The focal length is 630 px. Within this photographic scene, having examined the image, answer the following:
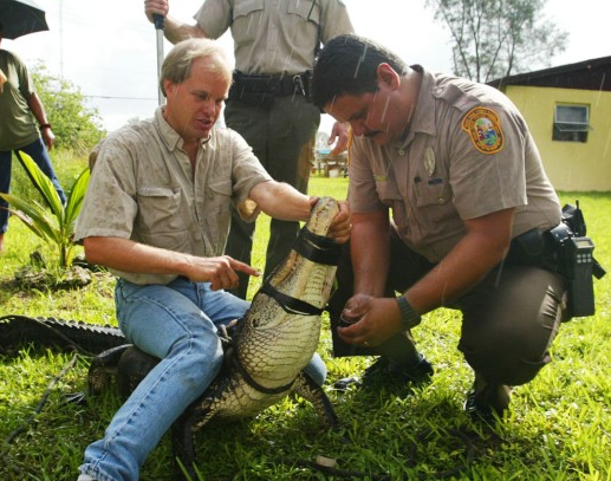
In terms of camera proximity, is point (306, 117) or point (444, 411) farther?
point (306, 117)

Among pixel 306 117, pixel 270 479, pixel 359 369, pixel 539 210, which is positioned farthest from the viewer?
pixel 306 117

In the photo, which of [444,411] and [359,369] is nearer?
[444,411]

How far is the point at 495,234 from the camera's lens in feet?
7.62

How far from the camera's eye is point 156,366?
2.06 metres

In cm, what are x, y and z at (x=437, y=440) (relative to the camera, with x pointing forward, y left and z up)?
(245, -50, -77)

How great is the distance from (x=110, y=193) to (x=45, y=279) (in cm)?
270

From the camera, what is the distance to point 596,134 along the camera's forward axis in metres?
18.0

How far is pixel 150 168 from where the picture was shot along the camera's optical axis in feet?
7.77

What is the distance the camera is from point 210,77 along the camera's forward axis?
226 cm

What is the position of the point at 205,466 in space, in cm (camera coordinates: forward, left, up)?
(222, 36, -81)

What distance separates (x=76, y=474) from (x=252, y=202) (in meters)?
1.24

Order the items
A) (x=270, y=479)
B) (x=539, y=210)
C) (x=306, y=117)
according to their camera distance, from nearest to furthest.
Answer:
(x=270, y=479), (x=539, y=210), (x=306, y=117)

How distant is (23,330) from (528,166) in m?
2.51

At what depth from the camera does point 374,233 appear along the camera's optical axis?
2.81m

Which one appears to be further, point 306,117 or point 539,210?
point 306,117

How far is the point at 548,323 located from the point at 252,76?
2453 mm

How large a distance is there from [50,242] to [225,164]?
9.35 ft

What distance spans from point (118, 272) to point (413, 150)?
124cm

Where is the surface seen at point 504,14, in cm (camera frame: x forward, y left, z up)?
(2959, -898, 1028)

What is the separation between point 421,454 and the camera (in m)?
2.35

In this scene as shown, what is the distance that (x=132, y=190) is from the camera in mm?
2306

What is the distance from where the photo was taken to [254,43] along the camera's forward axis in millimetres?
4060
